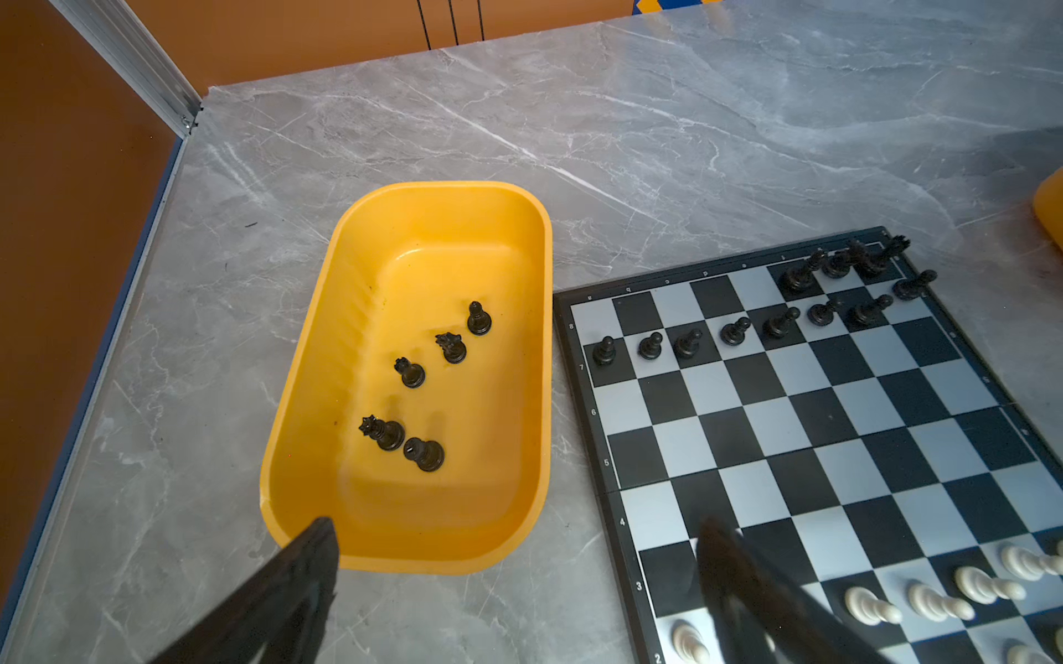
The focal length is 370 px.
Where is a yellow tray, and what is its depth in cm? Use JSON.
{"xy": [433, 245], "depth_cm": 33.9}
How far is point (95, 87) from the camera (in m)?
0.41
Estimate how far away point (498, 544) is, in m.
0.19
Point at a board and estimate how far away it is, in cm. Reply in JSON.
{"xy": [847, 439], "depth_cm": 24.1}
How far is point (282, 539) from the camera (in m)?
0.20
